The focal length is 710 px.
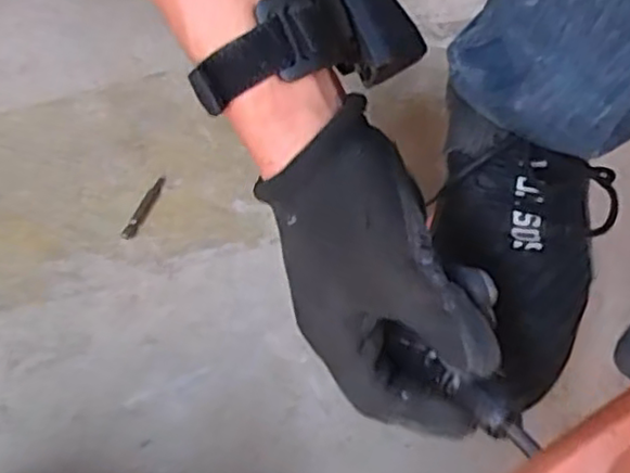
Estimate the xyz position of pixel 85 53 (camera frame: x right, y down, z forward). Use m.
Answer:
(-0.172, -0.137, 0.512)

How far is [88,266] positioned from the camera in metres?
0.447

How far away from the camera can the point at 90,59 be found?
1.676 feet

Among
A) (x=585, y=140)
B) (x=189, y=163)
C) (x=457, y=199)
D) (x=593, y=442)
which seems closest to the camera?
(x=593, y=442)

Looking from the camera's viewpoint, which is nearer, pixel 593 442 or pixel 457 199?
pixel 593 442

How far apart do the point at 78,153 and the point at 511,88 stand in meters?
0.291

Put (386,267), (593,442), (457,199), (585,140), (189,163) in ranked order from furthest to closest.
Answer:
(189,163) > (457,199) > (585,140) > (386,267) > (593,442)

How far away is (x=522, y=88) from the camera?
353 millimetres

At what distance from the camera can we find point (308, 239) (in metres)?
0.299

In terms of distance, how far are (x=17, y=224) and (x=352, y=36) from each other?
26.9 centimetres

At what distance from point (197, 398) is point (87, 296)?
9.5 centimetres

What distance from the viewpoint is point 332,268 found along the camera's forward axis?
0.297 metres

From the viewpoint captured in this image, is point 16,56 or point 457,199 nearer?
point 457,199

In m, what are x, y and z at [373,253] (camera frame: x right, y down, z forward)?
(0.023, 0.006, 0.285)

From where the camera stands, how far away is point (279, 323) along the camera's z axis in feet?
1.445

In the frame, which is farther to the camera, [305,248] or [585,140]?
[585,140]

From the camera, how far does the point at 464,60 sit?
15.86 inches

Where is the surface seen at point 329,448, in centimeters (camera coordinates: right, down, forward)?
(0.7, 12.3, 42.1)

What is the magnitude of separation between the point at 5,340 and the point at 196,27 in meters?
0.247

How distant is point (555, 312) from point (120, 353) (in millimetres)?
255

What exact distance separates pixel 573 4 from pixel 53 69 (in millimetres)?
366

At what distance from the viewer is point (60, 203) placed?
1.533ft

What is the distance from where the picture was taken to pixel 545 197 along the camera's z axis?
0.407 meters
